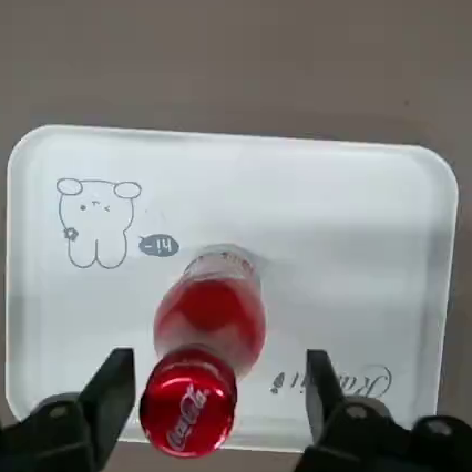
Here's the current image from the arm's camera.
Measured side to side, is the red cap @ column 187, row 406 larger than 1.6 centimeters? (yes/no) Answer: Yes
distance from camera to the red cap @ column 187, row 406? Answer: 0.122 meters
